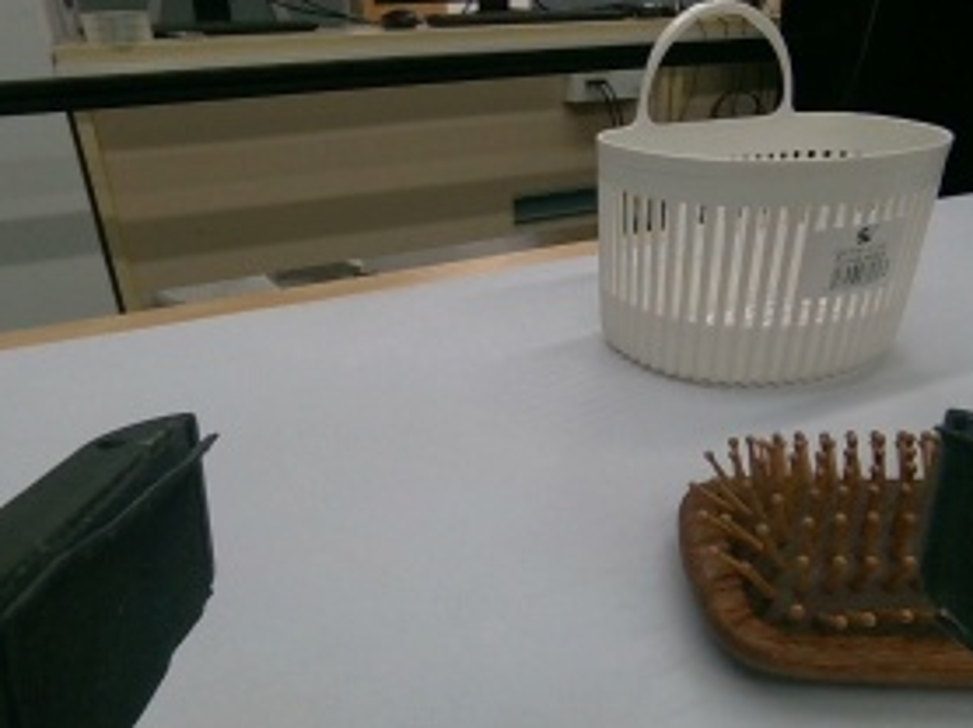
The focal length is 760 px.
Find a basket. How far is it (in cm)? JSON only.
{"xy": [764, 211], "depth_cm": 30.2}
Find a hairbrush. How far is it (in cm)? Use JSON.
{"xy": [803, 519], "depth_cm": 20.7}
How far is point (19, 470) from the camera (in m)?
0.300
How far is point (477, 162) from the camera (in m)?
1.548
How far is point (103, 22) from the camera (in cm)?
121.6
